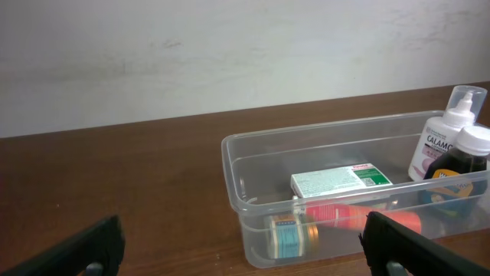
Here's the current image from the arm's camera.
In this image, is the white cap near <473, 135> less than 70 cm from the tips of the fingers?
yes
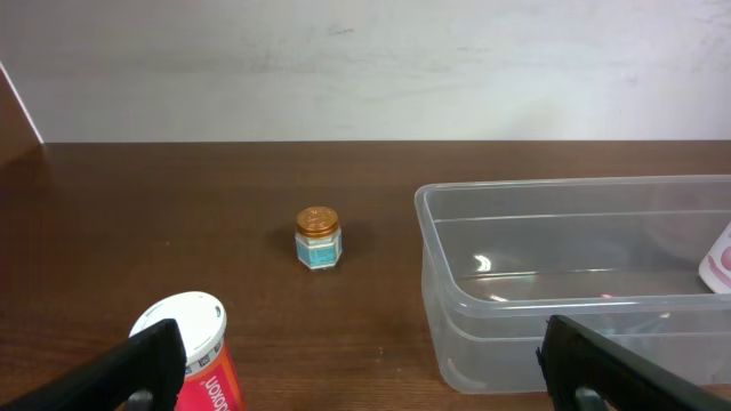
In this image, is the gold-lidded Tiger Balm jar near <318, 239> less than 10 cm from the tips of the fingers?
no
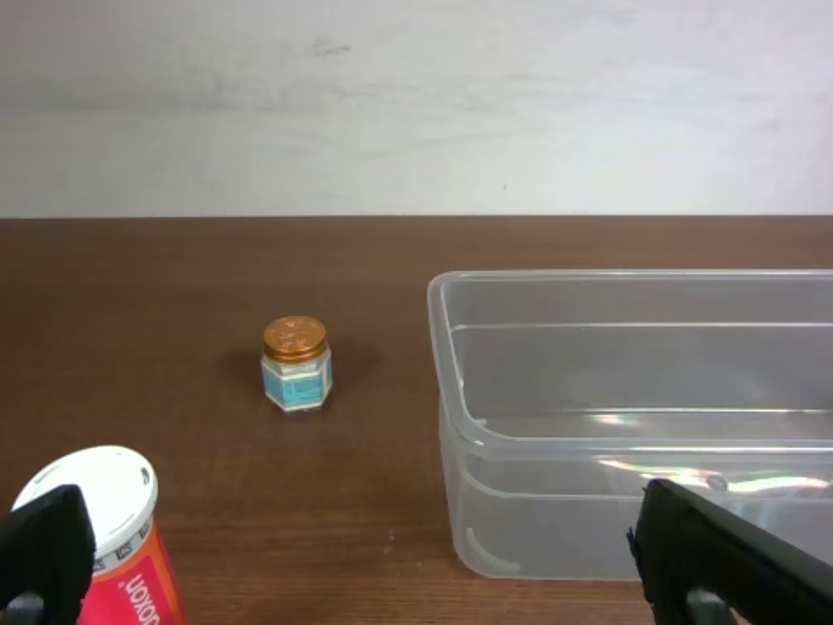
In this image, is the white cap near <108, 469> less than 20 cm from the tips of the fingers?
yes
